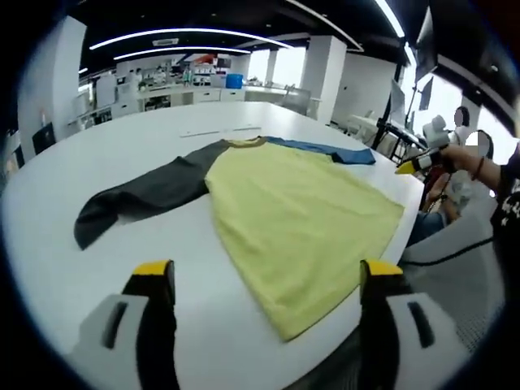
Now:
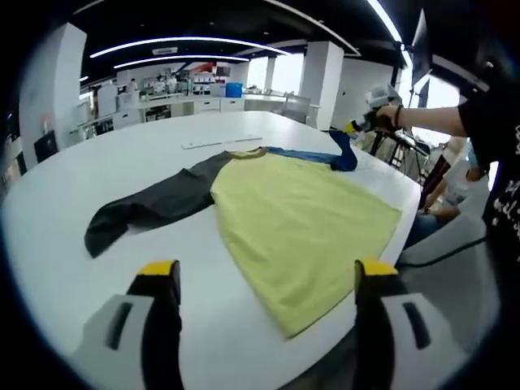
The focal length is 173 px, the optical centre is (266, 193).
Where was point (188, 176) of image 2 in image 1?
[183, 164]
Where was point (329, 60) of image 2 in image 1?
[331, 54]
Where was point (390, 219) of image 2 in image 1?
[392, 215]
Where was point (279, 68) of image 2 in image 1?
[281, 61]
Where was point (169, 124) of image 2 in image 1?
[167, 113]
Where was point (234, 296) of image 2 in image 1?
[226, 293]
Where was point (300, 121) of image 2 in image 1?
[300, 113]
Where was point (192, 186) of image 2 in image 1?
[186, 174]
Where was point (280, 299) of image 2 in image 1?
[277, 298]
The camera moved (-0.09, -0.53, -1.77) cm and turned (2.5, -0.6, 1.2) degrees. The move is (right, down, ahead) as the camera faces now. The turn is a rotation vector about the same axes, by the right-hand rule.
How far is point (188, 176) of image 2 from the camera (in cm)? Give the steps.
In image 1: (183, 164)
Lens distortion: too large to triangulate
Depth by eye ≈ 34.6 cm
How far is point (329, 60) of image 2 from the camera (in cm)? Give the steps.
In image 1: (331, 54)
Lens distortion: too large to triangulate
Depth by eye ≈ 294.5 cm
